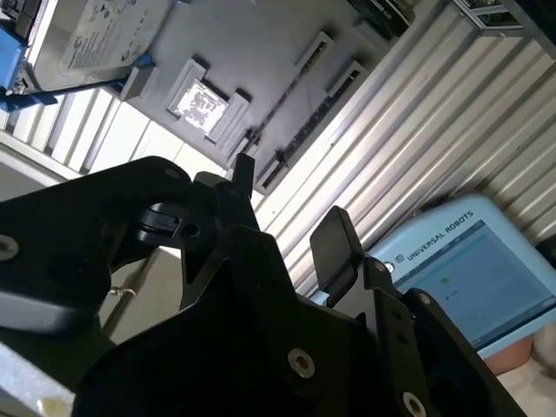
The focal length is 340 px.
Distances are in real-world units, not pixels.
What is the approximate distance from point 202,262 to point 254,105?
24.6 centimetres

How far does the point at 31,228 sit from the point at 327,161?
1.013 feet

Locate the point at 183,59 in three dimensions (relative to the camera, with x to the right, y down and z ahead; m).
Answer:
(-0.084, -0.134, 0.307)

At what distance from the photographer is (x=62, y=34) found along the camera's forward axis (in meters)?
0.18

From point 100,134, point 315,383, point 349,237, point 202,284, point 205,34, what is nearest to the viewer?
point 315,383

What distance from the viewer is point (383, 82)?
12.56 inches

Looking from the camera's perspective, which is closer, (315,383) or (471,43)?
(315,383)

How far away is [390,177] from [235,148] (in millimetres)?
164

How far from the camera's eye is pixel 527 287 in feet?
1.25

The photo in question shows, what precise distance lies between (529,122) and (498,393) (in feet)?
1.12

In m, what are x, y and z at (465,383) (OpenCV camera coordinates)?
(0.047, 0.044, 0.085)

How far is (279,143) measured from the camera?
0.34 metres

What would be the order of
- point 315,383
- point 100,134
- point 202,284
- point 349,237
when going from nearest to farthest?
point 315,383 → point 202,284 → point 349,237 → point 100,134

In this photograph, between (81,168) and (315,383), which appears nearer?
(315,383)

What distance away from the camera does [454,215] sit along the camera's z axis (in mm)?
344

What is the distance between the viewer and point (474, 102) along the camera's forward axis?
0.33 m

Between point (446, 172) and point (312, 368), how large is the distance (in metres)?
0.35

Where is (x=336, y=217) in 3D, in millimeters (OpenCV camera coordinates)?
(25, 4, 144)

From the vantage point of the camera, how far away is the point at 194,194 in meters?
0.11

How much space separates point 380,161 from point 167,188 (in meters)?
0.29

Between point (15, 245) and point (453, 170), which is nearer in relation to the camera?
point (15, 245)

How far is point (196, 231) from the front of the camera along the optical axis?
0.10m

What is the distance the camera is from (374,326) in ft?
0.27
